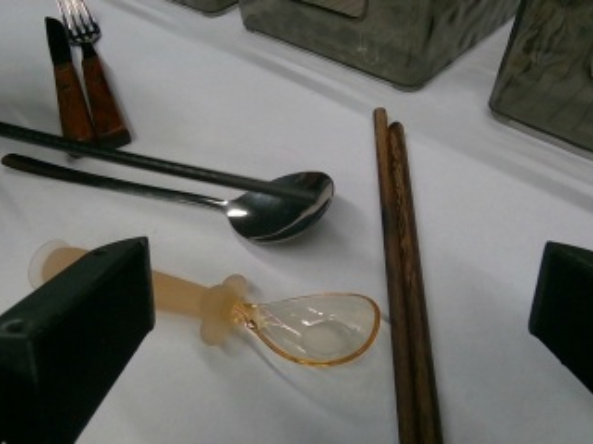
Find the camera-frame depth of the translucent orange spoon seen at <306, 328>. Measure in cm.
about 13.8 cm
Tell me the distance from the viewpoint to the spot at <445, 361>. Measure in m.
about 0.128 m
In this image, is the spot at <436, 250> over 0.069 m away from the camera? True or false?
true
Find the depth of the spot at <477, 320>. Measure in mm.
about 135 mm
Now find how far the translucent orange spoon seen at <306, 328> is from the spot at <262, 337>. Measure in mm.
about 15 mm
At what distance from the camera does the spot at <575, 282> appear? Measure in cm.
about 7.4 cm
